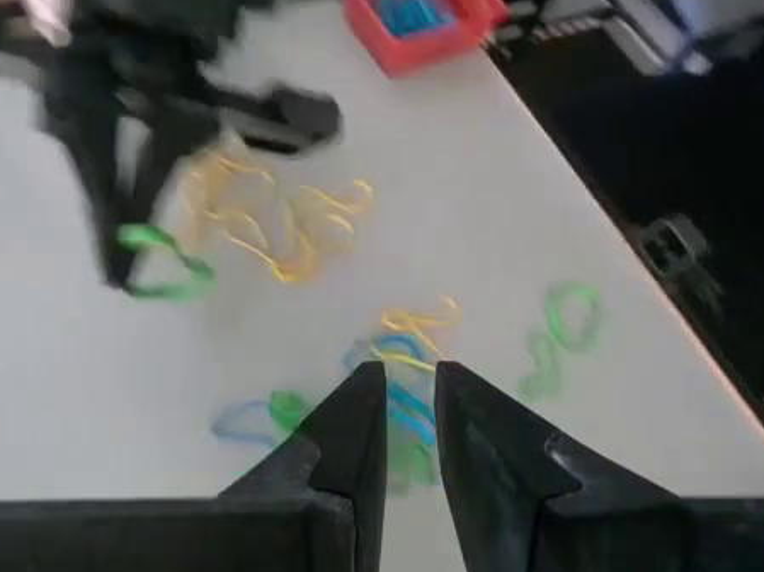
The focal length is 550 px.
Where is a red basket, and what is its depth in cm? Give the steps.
Position in the image: (409, 51)
Endpoints: (353, 28), (492, 28)
Span in the image = 492 - 353 = 139 px
True span ≈ 15.5 cm
Depth = focal length * true span / span in the image = 550 * 15.5 / 139 = 61.3 cm
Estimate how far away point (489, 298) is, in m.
0.501
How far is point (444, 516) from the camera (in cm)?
41.4
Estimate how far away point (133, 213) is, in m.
0.228
